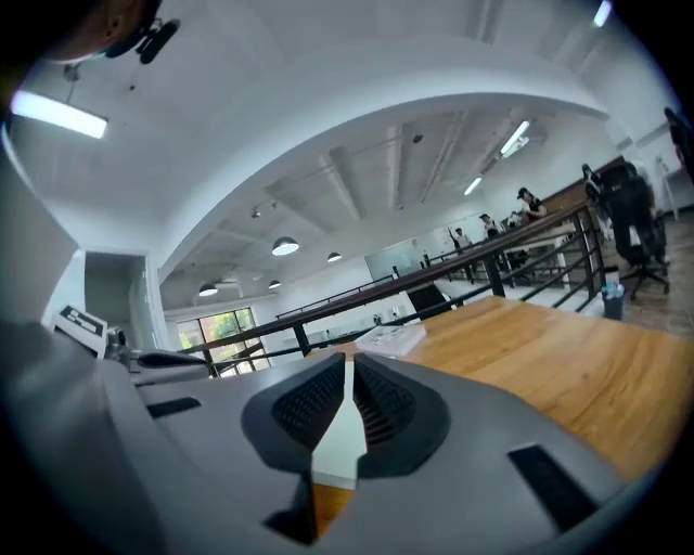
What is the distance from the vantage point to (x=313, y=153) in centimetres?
109.6

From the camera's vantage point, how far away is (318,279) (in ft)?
23.414

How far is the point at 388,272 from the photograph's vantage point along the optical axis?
668.5cm

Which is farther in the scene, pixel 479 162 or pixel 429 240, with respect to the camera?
pixel 429 240

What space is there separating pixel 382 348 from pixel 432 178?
5604 mm

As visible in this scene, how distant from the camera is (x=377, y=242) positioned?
21.757ft

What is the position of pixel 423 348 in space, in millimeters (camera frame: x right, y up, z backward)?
(260, -260, -496)

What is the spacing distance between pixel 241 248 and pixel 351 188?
387.1 cm

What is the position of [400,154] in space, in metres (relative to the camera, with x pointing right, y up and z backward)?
(1.243, 2.756, -3.206)

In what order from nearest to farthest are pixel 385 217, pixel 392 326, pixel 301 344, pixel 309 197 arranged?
1. pixel 392 326
2. pixel 301 344
3. pixel 309 197
4. pixel 385 217

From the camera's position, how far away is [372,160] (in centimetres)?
341.3

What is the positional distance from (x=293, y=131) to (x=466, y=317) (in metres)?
1.631

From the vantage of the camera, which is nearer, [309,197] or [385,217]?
[309,197]

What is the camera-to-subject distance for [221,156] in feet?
3.920

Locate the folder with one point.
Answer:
(338,440)

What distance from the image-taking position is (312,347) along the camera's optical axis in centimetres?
101.9

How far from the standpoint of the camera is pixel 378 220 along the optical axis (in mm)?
6563

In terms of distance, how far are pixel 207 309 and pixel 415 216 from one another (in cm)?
826.1
